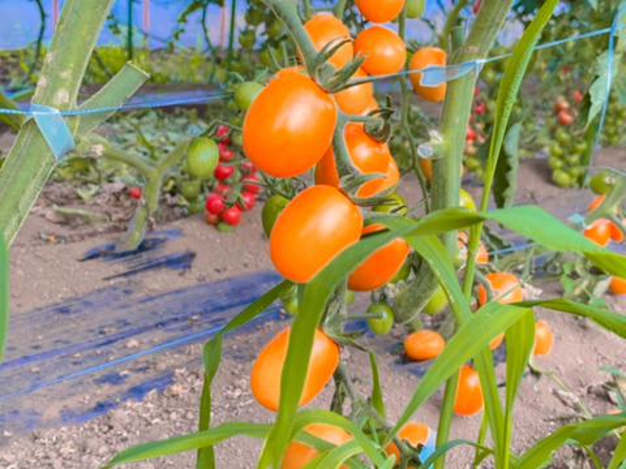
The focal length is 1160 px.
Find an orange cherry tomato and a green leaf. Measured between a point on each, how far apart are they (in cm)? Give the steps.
Orange cherry tomato: at (288, 125), depth ≈ 50.9 cm
Green leaf: at (507, 168), depth ≈ 93.6 cm
Gap across the image ≈ 16.8 cm
Depth gap = 93.6 − 50.9 = 42.7 cm
Distance = √(gap across the image² + depth gap²) = √(16.8² + 42.7²) = 45.9 cm
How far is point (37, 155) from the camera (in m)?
0.55
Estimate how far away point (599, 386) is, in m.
0.89
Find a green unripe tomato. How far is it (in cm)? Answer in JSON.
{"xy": [273, 211], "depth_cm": 64.9}
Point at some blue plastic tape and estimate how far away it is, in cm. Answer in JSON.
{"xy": [52, 129], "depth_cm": 54.2}
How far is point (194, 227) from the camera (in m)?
1.18
